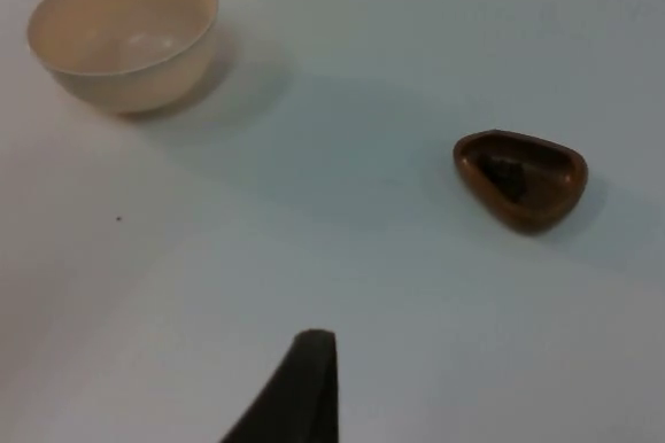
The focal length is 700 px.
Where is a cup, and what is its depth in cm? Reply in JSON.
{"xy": [522, 177], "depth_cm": 49.9}
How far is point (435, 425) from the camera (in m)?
0.394
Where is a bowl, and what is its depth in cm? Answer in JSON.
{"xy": [123, 30], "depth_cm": 61.0}
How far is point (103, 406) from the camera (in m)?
0.409
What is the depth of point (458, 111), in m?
0.558
